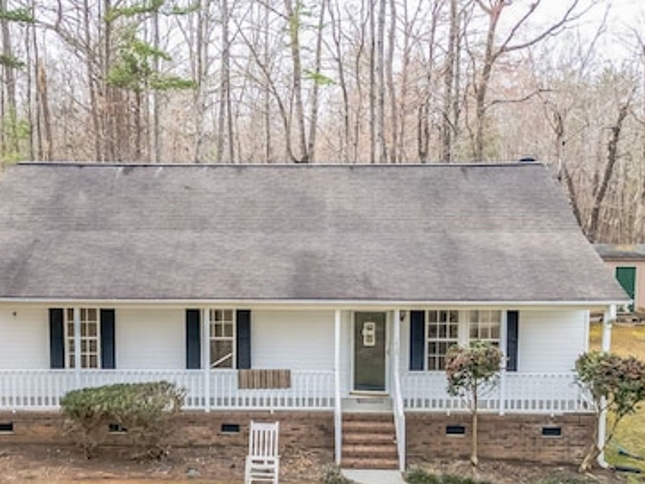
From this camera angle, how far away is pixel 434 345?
13.5 meters

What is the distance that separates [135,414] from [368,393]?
4.62 m

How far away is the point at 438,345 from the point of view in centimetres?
1350

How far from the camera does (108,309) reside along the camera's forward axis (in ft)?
42.3

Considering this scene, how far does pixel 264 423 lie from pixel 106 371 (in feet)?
10.0

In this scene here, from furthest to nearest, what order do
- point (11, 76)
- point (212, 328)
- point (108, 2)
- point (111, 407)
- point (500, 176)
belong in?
point (11, 76) > point (108, 2) > point (500, 176) > point (212, 328) > point (111, 407)

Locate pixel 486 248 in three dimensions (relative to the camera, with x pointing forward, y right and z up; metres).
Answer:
(13.89, 3.13, -0.14)

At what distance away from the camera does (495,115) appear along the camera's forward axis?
36.9m

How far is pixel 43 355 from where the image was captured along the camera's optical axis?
42.6 ft

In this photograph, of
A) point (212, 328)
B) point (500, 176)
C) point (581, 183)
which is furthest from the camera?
point (581, 183)

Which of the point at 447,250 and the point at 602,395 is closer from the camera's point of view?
the point at 602,395

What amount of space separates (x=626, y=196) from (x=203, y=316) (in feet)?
106

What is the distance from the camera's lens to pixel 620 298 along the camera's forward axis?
12207mm

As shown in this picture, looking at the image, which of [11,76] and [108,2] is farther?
[11,76]

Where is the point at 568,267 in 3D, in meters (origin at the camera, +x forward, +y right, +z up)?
(13.25, 4.46, -0.50)

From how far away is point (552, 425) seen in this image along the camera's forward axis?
12.6 m

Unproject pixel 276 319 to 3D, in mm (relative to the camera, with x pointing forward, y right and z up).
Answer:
(13264, -867, -1478)

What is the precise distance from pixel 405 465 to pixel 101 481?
196 inches

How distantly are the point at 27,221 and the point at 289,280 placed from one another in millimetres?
5638

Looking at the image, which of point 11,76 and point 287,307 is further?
point 11,76

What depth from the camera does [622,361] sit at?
11681mm

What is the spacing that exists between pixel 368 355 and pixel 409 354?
847 mm

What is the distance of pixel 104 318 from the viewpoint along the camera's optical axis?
42.4ft
